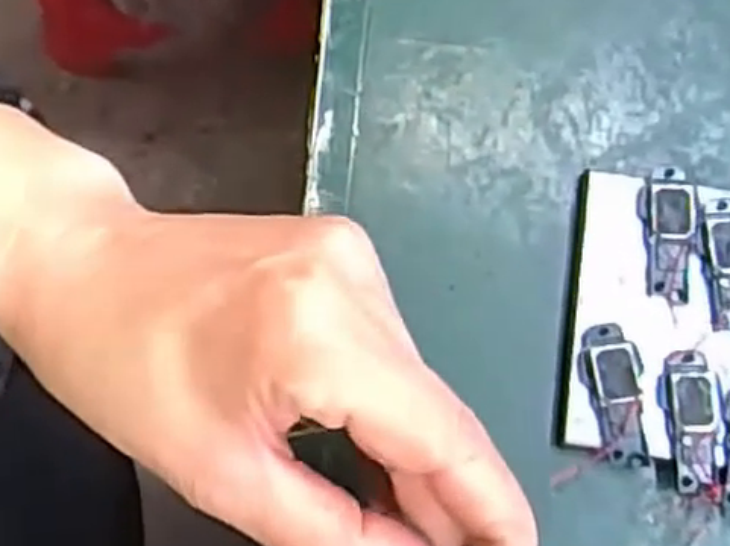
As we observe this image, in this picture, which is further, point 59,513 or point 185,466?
point 59,513

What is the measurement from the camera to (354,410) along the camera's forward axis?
0.21 m

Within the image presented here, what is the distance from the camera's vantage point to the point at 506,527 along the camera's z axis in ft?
0.72

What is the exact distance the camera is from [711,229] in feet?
0.96

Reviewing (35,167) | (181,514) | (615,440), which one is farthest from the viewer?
(181,514)

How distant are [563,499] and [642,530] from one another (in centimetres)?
2.3

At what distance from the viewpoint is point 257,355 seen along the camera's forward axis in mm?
206

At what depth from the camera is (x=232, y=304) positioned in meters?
0.21

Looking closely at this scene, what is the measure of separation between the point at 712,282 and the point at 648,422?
0.04 m

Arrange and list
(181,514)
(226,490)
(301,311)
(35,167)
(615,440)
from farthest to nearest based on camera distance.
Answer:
(181,514) → (615,440) → (35,167) → (226,490) → (301,311)

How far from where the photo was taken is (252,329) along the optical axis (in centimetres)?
20.6

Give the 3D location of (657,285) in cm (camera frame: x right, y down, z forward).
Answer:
(8.5, 0.4, 29.2)

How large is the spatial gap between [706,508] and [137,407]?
6.39 inches

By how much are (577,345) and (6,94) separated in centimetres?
17.4

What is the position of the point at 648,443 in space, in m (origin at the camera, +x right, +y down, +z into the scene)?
(0.079, 0.048, 0.283)

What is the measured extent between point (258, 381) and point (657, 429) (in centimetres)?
13.1

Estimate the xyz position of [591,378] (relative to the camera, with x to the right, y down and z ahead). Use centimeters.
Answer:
(6.3, 3.0, 28.4)

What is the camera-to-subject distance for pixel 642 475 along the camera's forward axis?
0.29m

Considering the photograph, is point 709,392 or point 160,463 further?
point 709,392

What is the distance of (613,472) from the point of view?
0.29m

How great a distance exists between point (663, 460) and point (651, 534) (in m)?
0.02

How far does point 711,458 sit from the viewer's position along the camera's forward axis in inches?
11.10
